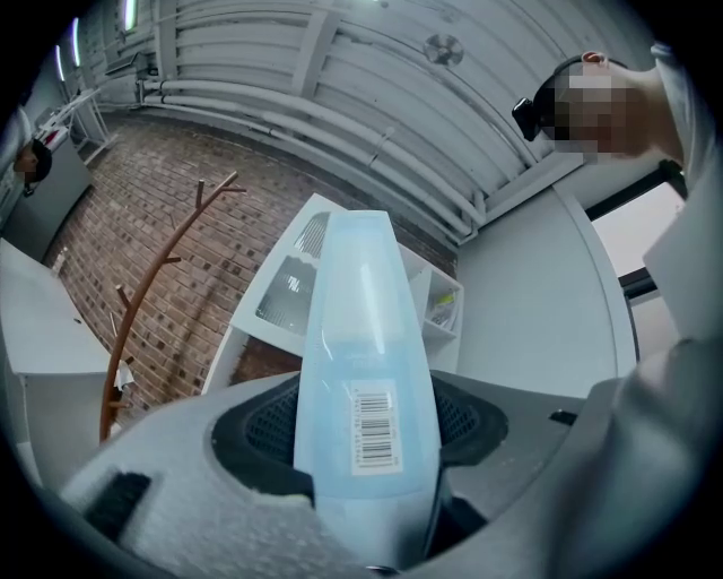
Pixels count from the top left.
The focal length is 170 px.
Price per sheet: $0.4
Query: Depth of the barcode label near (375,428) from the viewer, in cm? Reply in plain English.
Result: It's 5.4 centimeters away.
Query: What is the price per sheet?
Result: The price is $0.4 per sheet.
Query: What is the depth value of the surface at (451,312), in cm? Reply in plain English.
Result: Roughly 88.4 centimeters from the viewpoint.
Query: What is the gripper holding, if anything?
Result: It is holding a pale blue, translucent object that looks like a plastic bottle or container.
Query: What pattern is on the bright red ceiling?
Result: The ceiling isn't red; it is white, with beams and pipes along it.
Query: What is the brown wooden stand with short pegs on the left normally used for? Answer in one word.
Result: Hanging
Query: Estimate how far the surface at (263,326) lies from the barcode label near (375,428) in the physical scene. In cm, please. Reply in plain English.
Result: ~54.1 centimeters
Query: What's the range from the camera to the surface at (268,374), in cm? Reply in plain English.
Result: It's 70.4 centimeters away.
